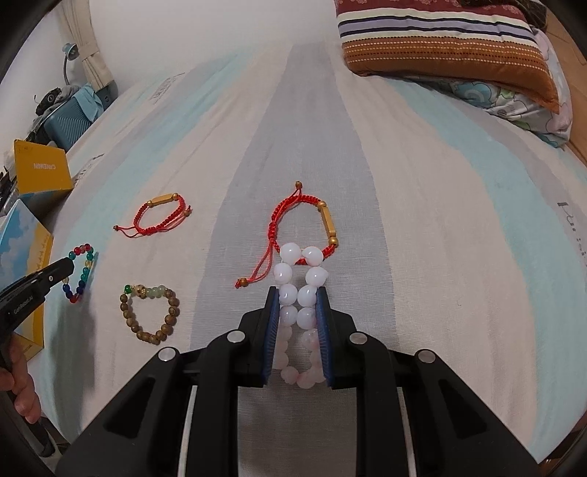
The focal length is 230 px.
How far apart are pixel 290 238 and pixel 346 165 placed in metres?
0.112

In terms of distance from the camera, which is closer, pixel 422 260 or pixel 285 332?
pixel 285 332

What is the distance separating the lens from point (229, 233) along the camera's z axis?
19.2cm

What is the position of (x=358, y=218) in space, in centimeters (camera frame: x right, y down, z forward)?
(5.1, -1.8, 19.0)

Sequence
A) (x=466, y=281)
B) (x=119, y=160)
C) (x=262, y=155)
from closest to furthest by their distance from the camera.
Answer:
(x=466, y=281), (x=262, y=155), (x=119, y=160)

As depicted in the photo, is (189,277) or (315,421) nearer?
(315,421)

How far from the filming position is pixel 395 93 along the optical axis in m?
0.408

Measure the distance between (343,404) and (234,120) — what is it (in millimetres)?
425

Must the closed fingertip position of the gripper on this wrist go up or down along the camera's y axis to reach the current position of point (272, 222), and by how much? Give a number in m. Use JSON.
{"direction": "up", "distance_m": 0.050}

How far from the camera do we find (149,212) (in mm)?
219

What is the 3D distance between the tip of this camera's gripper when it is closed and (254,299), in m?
0.045

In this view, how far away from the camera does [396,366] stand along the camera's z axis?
2.54 inches

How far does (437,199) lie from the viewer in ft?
0.643

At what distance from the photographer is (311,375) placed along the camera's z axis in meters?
0.112

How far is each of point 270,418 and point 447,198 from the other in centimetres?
24.8

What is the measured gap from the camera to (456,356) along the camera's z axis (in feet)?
0.377

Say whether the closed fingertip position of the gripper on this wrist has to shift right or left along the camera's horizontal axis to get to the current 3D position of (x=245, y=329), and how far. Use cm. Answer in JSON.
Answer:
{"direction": "left", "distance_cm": 2.3}

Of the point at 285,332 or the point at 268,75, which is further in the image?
the point at 268,75

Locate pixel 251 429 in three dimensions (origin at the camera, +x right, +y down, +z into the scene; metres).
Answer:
(-0.031, 0.122, 0.105)

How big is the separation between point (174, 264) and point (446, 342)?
0.747 feet

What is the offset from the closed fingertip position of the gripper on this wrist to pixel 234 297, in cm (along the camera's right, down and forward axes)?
(-4.9, 0.6, 3.0)

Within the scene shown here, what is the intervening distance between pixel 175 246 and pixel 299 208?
122 mm

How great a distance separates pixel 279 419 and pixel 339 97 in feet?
1.620

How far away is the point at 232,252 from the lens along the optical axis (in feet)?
0.592

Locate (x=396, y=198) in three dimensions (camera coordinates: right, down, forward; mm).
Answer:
(92, -39, 201)

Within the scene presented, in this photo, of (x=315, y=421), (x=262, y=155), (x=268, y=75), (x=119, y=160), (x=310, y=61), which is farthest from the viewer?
(x=310, y=61)

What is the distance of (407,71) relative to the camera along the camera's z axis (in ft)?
1.487
